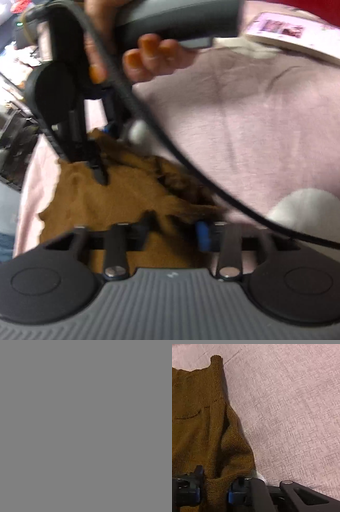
<question>Tell me how far into the scene the pink spotted cloth at pixel <327, 401> sits, measured from the camera. [centimetres] Answer in JSON.</question>
<answer>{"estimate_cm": 12.1}</answer>
<question>Quick check: how far is point <279, 456> from the pink spotted cloth at pixel <327, 401>? [centimetres] Answer in JSON.</question>
<answer>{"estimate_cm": 5.0}</answer>
<question>What's the z-distance of point <279, 456> from the camera? [centimetres] Answer in JSON.</question>
<answer>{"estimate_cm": 12.7}</answer>
